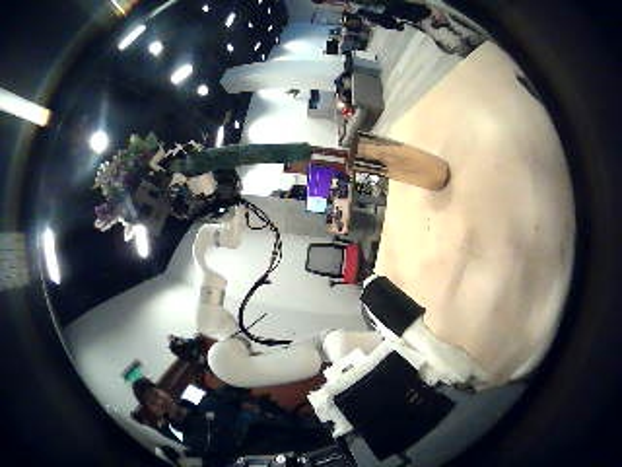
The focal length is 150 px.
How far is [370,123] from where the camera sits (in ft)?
7.887

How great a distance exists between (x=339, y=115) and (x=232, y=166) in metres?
4.424

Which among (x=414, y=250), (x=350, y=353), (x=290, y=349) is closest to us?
(x=350, y=353)

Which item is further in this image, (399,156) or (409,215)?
(409,215)

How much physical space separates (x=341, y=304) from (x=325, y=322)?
36.6 cm

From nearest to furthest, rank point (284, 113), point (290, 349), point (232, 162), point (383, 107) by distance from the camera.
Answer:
point (232, 162) → point (290, 349) → point (383, 107) → point (284, 113)

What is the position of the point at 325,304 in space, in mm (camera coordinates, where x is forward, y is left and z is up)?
(1996, -272, -1095)

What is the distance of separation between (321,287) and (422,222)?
204.0cm

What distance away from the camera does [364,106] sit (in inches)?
78.27

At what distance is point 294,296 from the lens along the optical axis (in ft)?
6.682

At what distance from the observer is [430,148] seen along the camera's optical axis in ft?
1.139

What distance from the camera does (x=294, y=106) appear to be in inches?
149.02

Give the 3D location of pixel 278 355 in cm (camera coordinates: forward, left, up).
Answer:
(29.0, 7.0, -31.2)

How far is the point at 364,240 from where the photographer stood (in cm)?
241.5

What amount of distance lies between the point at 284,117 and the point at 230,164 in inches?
199.71

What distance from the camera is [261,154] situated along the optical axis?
20.5 cm

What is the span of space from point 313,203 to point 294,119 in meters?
3.485

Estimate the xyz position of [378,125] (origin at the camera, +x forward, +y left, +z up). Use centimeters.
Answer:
(223.5, -134.5, 196.9)

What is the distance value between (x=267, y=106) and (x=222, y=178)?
17.741 ft

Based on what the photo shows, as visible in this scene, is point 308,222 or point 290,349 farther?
point 308,222

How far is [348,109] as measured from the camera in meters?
2.552

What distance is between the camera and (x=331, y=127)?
380.1 centimetres
